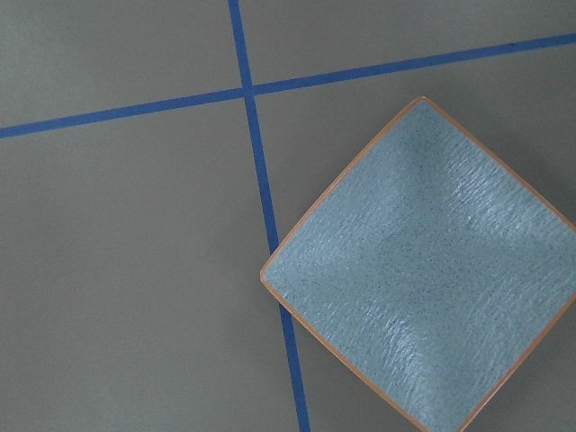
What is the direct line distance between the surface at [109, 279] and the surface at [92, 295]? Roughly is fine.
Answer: about 23 millimetres
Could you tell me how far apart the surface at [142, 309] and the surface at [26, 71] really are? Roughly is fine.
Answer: about 264 millimetres
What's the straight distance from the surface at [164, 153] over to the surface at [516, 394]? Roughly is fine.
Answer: about 411 millimetres
